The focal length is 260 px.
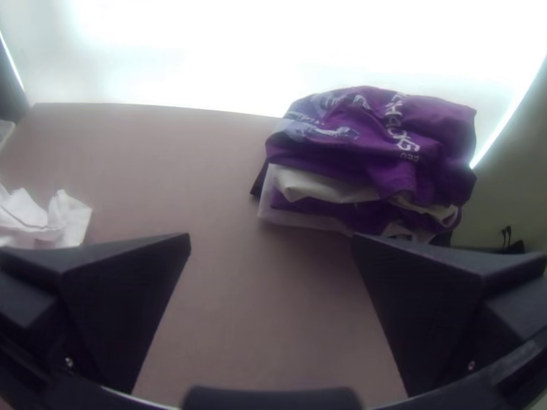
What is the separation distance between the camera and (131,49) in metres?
0.521

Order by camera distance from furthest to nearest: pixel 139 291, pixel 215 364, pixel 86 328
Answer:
pixel 215 364 > pixel 139 291 > pixel 86 328

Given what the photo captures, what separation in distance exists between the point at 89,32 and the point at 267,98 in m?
0.562

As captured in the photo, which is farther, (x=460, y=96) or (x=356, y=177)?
(x=460, y=96)

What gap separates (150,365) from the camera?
0.920 feet

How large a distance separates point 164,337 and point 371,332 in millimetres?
282

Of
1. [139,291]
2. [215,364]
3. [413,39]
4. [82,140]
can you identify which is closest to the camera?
[139,291]

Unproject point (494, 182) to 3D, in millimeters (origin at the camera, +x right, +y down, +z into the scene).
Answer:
(659, -42, 572)

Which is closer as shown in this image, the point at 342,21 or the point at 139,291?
the point at 139,291

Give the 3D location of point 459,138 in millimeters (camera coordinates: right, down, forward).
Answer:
(246, -80, 273)

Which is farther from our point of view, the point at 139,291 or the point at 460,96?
the point at 460,96

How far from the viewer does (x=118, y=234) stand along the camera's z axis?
376mm

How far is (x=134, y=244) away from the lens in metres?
0.072

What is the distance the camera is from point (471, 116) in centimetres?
28.6

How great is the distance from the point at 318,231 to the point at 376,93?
0.225m

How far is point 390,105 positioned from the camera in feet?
1.046

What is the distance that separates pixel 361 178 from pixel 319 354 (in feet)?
0.773

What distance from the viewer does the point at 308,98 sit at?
36.3 cm

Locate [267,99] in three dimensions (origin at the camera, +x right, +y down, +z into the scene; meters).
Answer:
(-0.014, -0.258, 0.607)

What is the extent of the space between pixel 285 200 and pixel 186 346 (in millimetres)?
244

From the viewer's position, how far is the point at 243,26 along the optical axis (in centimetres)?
45.7

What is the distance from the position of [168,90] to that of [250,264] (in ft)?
1.770

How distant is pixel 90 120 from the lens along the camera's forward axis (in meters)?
0.521
